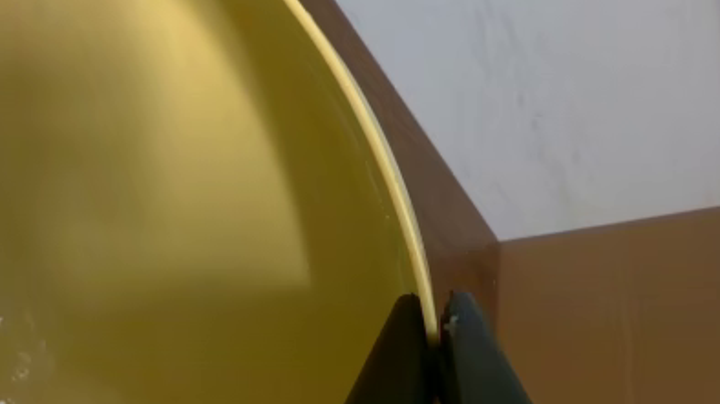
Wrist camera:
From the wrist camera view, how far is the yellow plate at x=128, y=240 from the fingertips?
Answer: Around 7.3 centimetres.
